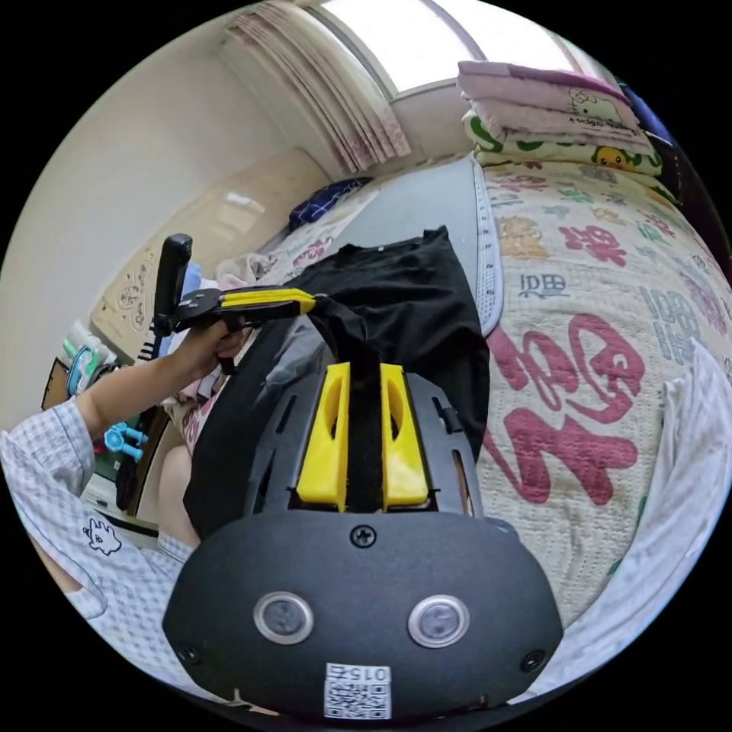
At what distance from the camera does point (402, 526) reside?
4.6cm

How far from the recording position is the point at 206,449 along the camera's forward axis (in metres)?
0.371

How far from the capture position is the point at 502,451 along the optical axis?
0.595 feet

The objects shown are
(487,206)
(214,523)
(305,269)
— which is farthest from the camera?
(305,269)

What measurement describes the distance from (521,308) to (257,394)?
1.509 ft

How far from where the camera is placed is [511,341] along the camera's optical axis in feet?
0.749

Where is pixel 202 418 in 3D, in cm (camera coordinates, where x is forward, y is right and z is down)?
(47.8, -45.3, 13.2)

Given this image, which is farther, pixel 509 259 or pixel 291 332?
pixel 291 332

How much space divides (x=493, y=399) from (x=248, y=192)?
190.1 centimetres

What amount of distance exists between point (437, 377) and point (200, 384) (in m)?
0.622

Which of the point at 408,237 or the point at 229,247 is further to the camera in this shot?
the point at 229,247

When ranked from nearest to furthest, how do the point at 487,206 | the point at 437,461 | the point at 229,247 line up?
the point at 437,461
the point at 487,206
the point at 229,247

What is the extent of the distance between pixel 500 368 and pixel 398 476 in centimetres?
21.6

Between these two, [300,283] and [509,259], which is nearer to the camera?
[509,259]

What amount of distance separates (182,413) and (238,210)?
139.8 cm

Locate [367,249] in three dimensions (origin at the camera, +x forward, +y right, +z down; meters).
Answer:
(0.493, -0.001, -0.304)

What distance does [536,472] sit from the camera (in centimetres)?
15.5

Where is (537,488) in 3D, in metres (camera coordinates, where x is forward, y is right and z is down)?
(0.147, 0.163, 0.112)

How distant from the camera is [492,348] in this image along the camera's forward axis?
23.6 centimetres

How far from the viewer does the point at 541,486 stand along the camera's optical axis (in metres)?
0.146

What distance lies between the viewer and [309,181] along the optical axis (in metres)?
1.392

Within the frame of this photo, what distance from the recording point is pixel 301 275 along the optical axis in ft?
1.958

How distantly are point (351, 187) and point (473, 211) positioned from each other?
4.467 feet
